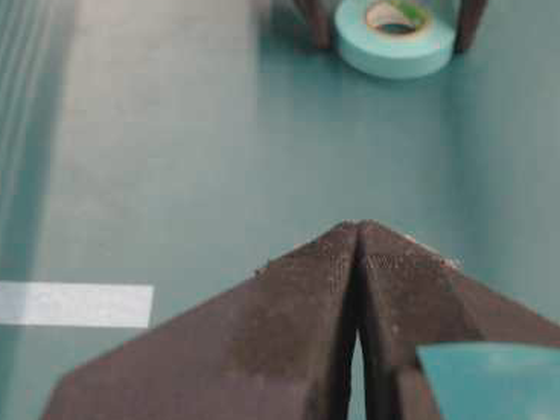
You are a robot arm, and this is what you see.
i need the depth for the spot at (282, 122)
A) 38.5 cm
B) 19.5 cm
A)
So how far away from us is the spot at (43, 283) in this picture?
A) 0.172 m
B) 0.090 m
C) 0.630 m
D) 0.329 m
D)
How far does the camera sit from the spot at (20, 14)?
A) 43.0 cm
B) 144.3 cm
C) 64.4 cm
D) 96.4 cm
A)
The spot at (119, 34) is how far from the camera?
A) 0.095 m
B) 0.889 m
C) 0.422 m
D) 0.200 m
C)
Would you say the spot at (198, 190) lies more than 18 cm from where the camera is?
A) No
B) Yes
B)
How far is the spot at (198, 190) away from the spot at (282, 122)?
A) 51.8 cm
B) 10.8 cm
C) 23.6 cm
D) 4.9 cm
D)
